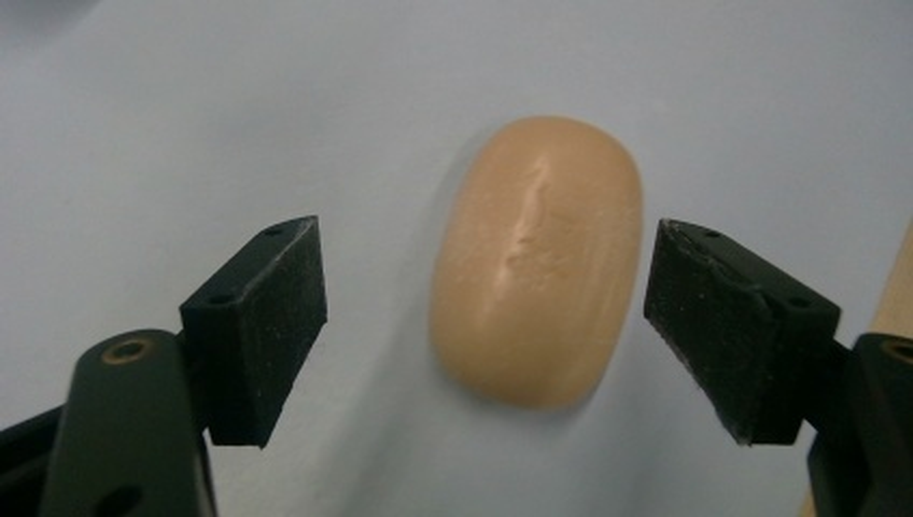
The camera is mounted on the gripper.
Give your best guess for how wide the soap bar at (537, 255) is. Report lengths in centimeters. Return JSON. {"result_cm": 5.7}
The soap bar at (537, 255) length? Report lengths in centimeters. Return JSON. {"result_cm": 9.1}
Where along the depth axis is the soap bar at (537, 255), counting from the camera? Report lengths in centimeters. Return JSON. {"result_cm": 13.6}
